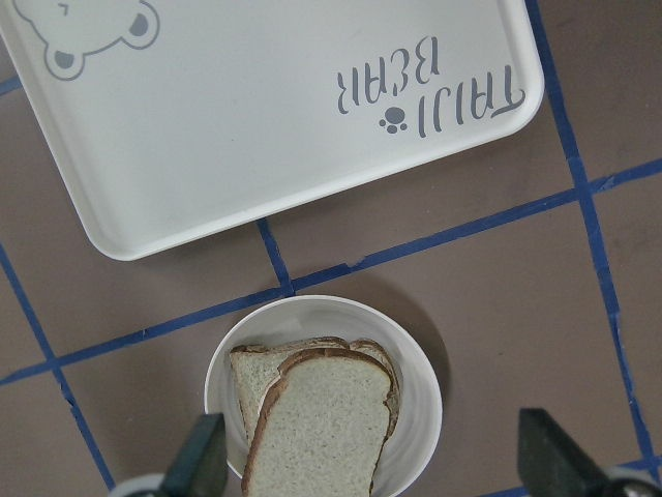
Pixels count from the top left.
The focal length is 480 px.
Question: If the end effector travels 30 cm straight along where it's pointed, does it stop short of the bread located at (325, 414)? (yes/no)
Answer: No

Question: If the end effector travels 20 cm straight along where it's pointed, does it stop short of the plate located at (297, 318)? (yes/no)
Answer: Yes

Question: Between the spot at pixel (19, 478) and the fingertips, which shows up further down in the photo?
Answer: The spot at pixel (19, 478)

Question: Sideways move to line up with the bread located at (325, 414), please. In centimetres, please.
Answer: 1.9 left

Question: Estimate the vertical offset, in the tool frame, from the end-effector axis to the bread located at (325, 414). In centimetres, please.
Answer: 9.7 down

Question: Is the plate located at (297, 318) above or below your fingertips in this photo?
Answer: Above

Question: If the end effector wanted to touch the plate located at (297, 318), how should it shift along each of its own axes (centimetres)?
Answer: 4.3 left, 2.8 down, 24.2 forward

